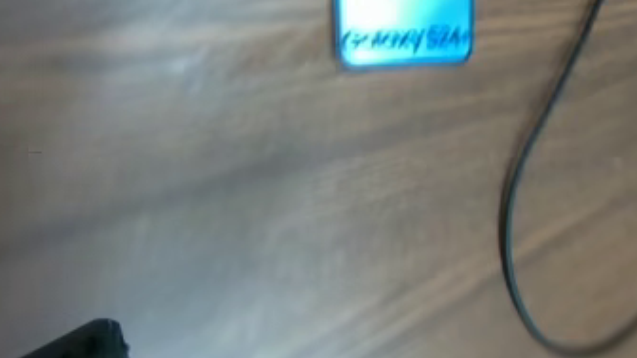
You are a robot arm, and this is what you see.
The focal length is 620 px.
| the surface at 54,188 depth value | 11.0 in |
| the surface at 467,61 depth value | 12.9 in |
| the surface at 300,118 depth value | 12.0 in |
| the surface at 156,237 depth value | 11.7 in |
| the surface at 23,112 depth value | 10.6 in |
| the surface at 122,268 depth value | 11.7 in |
